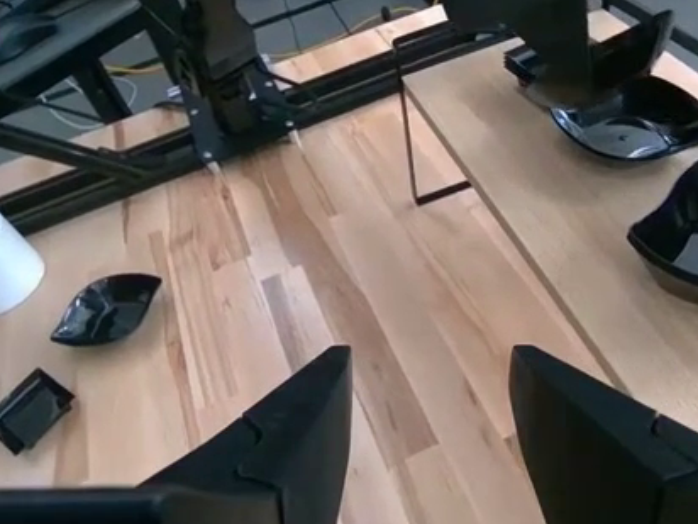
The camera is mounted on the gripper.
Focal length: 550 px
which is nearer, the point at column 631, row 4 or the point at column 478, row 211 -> The point at column 478, row 211 is closer to the camera.
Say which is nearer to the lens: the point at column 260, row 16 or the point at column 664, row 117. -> That's the point at column 664, row 117.
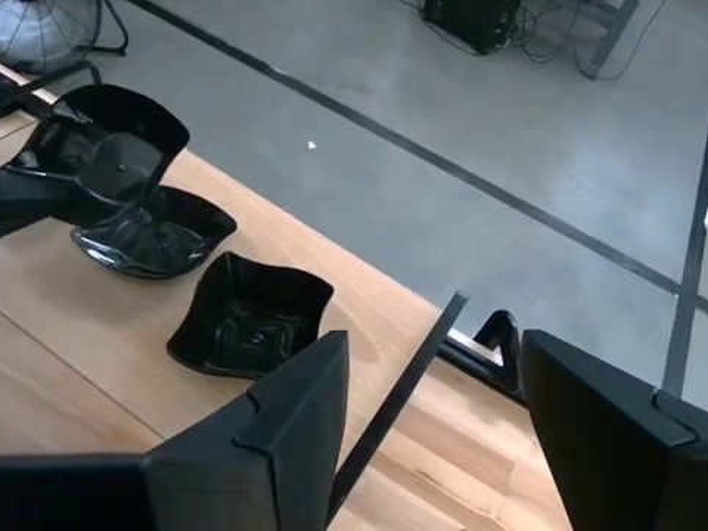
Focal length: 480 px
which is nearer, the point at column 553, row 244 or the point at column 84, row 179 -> The point at column 84, row 179 is closer to the camera.
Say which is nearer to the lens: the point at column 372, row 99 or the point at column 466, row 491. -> That's the point at column 466, row 491.
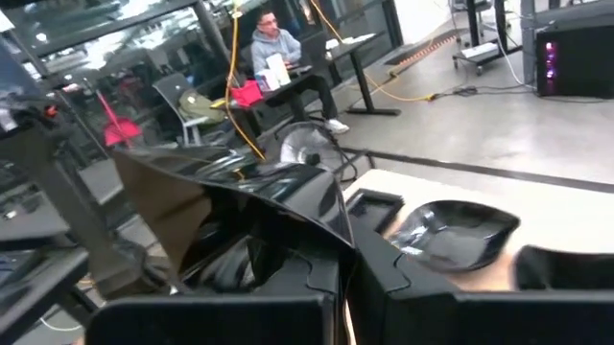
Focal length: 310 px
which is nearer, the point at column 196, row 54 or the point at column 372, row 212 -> The point at column 372, row 212 is closer to the camera.
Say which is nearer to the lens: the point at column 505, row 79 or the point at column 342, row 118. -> That's the point at column 505, row 79.
